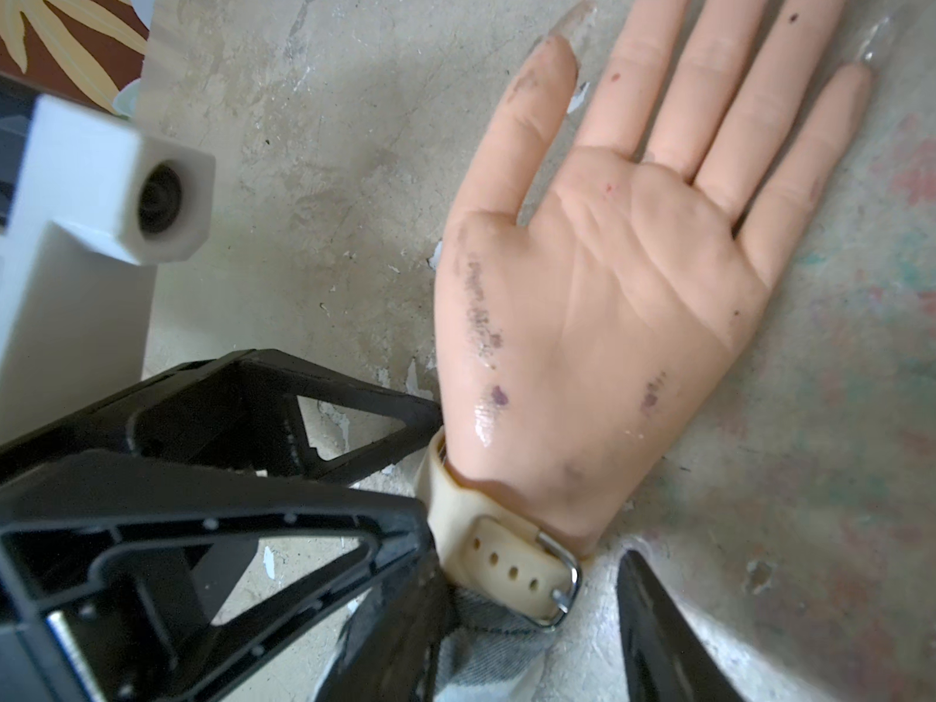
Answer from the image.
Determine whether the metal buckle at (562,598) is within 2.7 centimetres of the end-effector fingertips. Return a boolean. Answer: True
